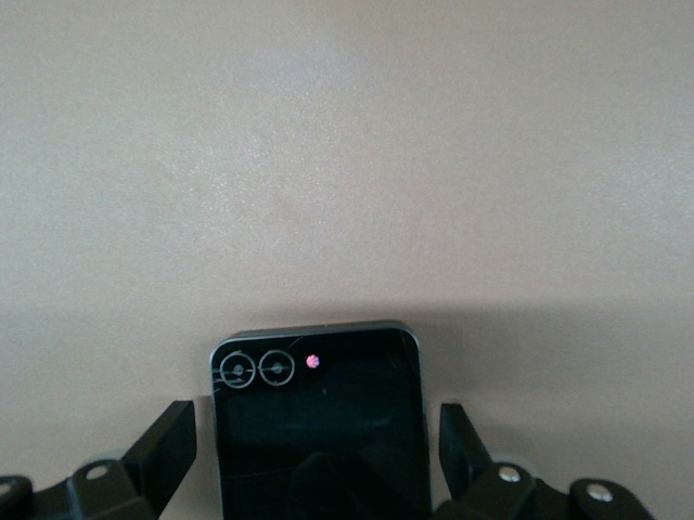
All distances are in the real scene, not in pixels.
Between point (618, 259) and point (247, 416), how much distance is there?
147 millimetres

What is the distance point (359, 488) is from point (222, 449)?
0.049 meters

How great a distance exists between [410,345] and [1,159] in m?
0.169

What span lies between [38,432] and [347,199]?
0.147m

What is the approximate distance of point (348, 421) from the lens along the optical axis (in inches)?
5.66

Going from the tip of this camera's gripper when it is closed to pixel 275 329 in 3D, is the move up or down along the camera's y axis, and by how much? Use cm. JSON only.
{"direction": "up", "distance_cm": 3.5}

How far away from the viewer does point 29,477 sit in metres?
0.158

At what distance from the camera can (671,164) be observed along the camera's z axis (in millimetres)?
156

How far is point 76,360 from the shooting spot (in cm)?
15.8

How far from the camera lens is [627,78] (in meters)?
0.156

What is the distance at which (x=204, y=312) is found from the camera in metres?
0.157

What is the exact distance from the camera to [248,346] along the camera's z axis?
14.4 cm

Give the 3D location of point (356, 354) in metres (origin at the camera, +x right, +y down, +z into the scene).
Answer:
(0.002, 0.032, 0.144)

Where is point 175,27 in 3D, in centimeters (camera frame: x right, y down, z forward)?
(-6.7, -8.9, 15.9)

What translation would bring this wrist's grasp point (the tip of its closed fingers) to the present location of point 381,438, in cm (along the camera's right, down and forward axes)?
(2.2, 0.1, -2.0)

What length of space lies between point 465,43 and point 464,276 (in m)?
0.088

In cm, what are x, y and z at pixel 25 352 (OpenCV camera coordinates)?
(-12.4, 3.5, 15.8)

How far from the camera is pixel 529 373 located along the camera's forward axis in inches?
6.13

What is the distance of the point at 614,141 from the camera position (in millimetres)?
156

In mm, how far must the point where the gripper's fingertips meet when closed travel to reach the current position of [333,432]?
21

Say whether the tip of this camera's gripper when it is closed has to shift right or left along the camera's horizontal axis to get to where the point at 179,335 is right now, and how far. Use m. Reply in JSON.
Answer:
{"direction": "left", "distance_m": 0.053}

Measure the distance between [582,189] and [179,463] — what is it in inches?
6.76
